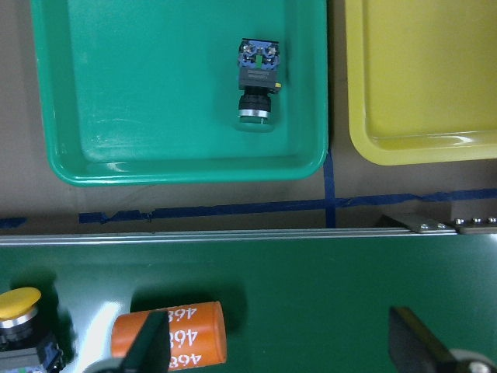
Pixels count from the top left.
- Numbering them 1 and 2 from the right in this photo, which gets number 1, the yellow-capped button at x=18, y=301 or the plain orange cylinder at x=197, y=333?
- the plain orange cylinder
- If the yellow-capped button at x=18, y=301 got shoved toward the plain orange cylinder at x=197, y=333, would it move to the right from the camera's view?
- yes
